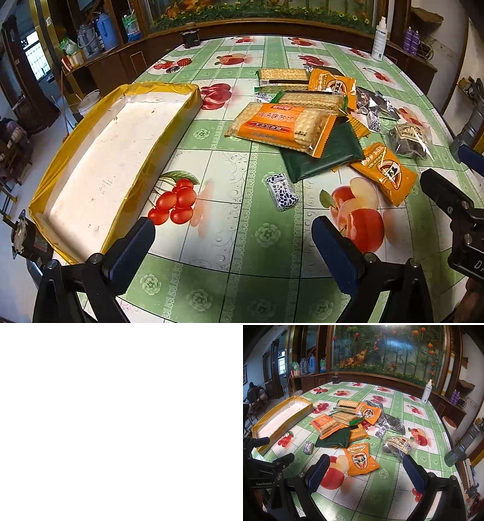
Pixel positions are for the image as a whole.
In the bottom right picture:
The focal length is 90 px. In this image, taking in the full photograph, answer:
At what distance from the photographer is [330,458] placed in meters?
0.199

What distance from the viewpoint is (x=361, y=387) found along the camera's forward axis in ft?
1.941

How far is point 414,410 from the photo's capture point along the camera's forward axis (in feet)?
1.355

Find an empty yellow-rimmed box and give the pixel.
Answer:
(256, 427)

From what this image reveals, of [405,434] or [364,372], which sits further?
[364,372]

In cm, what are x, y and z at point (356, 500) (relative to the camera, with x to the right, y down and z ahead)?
(-1.8, 13.3, 13.6)

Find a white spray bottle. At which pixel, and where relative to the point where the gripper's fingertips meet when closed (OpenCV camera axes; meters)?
(426, 393), offset (0.388, -0.265, 0.338)

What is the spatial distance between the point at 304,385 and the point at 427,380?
2.088 m

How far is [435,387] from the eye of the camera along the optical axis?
98.0 centimetres

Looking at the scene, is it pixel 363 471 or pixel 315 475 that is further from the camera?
pixel 363 471

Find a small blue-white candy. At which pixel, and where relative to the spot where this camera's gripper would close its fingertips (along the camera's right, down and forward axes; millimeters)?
(308, 447), offset (-144, 9, 64)

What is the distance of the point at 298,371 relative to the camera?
1.258 m

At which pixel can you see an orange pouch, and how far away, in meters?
[360,459], 0.185 meters

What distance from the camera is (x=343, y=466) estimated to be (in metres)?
0.189

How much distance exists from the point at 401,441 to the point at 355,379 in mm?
1311

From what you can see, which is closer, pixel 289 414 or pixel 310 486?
pixel 310 486

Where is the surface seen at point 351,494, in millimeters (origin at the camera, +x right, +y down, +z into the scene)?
(-26, 125, 144)

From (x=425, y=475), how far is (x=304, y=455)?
9.70 inches

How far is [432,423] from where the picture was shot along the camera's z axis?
35.4 centimetres

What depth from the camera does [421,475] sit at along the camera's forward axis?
6.6cm

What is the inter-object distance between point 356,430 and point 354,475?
0.120 meters
